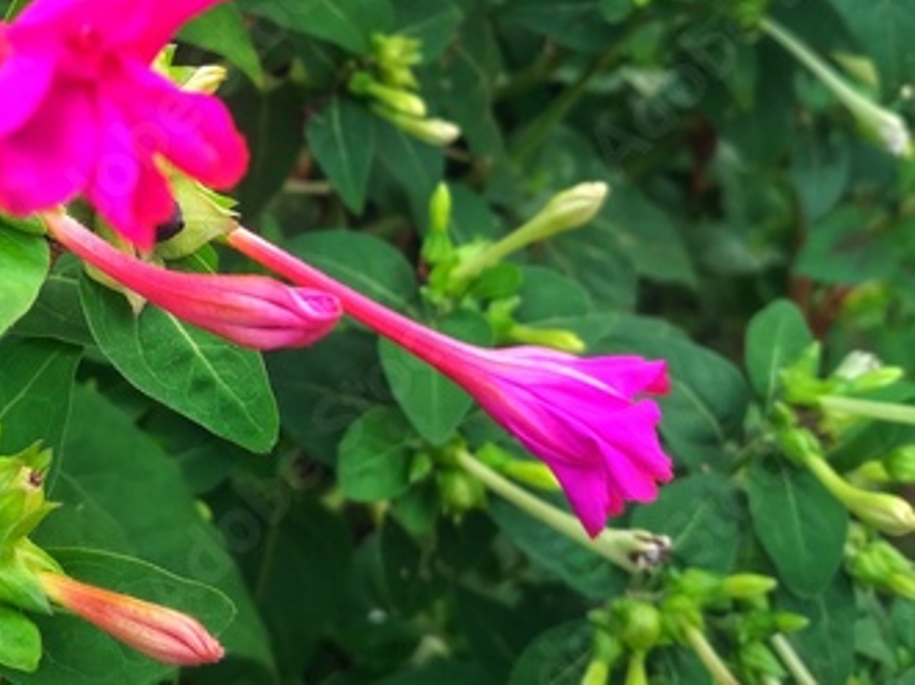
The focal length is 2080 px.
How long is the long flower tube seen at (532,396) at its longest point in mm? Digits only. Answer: 46
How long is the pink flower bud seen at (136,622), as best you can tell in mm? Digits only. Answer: 17
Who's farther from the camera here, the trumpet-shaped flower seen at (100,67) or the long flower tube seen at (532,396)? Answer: long flower tube
